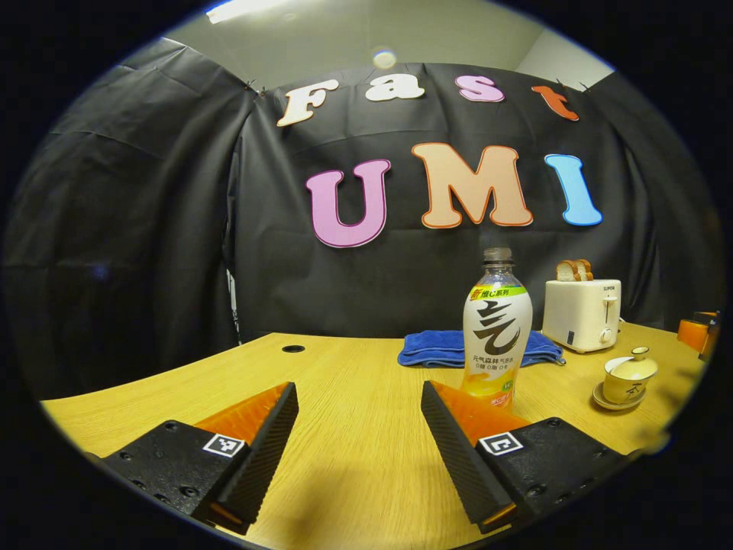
<question>The point at [323, 432] further away than the point at [226, 417]? Answer yes or no.</question>
<answer>Yes</answer>
<question>Guess how far the point at [376, 420] is from the lens. Answer in cm.</question>
<answer>That's 23.8 centimeters.</answer>
<question>Find the distance between the point at [312, 425] and the camera. Answer in cm.</question>
<answer>The point at [312, 425] sits about 22.6 centimeters away.</answer>
<question>For this photo, is the point at [311, 454] or the point at [157, 278] closer to the camera?</question>
<answer>That's the point at [311, 454].</answer>
<question>What is the distance between the point at [226, 417] and the point at [175, 350], measured point to point in cm?</question>
<answer>I'd say 82.7 centimeters.</answer>
